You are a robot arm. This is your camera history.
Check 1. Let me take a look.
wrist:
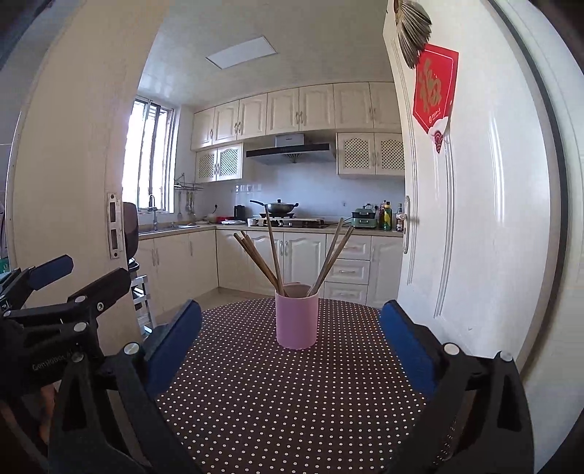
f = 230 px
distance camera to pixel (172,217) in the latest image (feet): 8
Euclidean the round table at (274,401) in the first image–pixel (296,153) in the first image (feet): 7
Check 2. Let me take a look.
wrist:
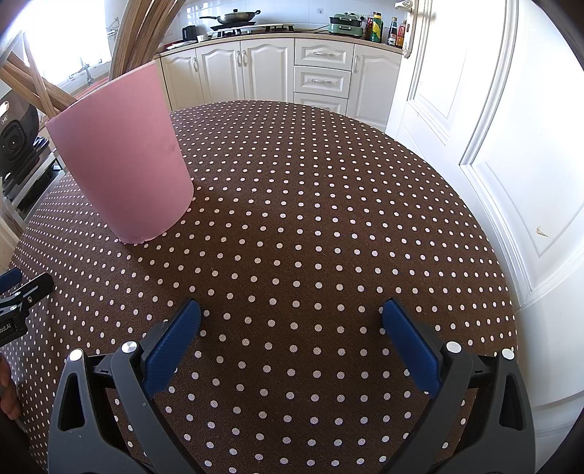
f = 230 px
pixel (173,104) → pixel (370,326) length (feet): 8
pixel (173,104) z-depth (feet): 5
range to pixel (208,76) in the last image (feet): 4
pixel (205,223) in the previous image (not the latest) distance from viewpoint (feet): 9
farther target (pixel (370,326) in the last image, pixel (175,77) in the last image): pixel (175,77) in the last image
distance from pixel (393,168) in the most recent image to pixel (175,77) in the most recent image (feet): 7
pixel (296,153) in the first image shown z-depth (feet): 7
